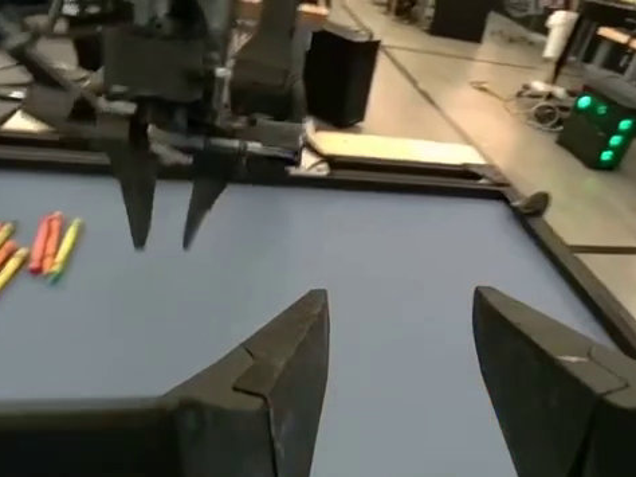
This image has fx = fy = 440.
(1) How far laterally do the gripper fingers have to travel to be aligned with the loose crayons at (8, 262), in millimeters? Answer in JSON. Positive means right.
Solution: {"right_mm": -326}
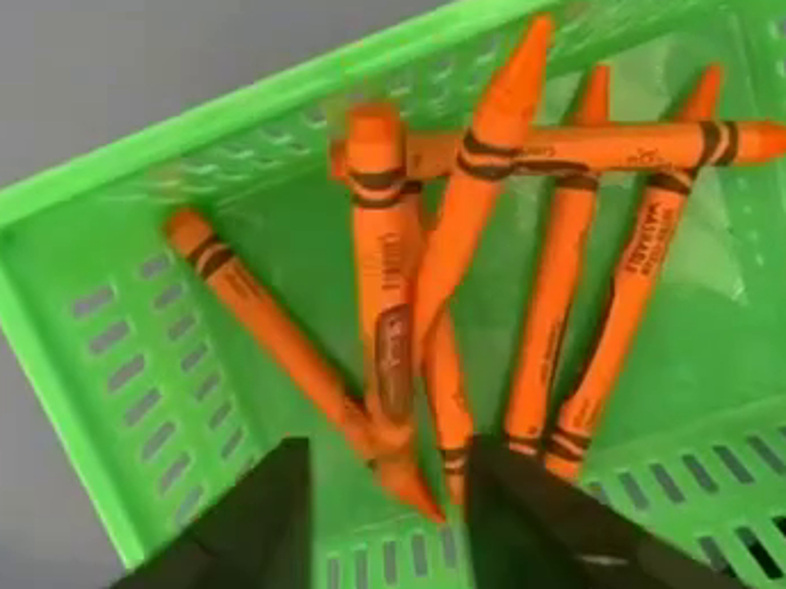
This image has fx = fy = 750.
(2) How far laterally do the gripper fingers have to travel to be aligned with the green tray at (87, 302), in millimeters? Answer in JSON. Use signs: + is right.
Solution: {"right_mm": -52}
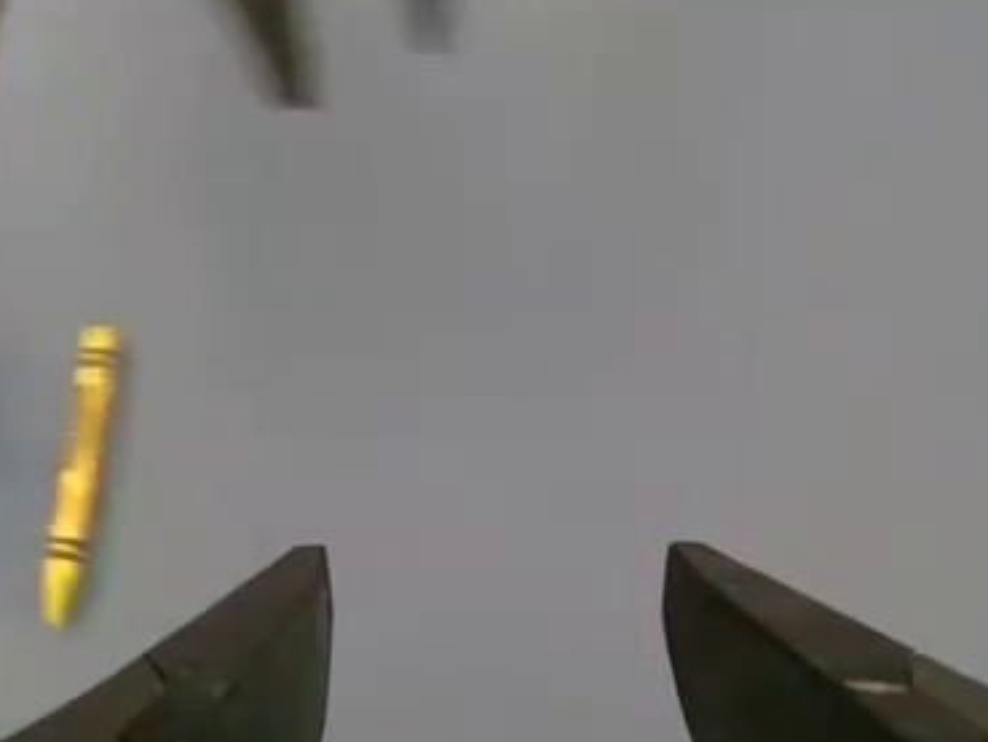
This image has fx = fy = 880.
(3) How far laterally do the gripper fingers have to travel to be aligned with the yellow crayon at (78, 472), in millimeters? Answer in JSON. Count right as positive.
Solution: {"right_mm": -110}
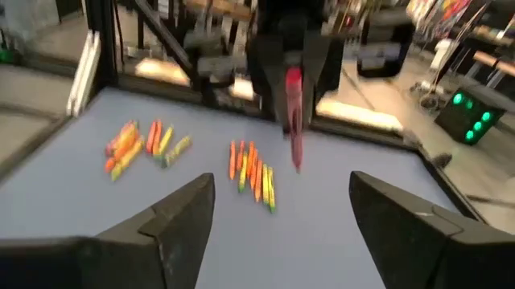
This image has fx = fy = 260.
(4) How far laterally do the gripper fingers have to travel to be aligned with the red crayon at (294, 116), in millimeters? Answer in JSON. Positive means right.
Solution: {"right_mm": 13}
